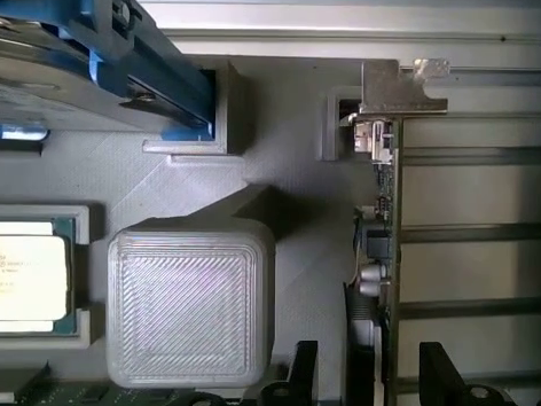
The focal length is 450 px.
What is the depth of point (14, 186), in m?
0.208
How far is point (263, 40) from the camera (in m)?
0.221
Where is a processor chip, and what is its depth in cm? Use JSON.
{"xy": [17, 273], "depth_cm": 19.5}
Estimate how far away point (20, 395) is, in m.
0.191
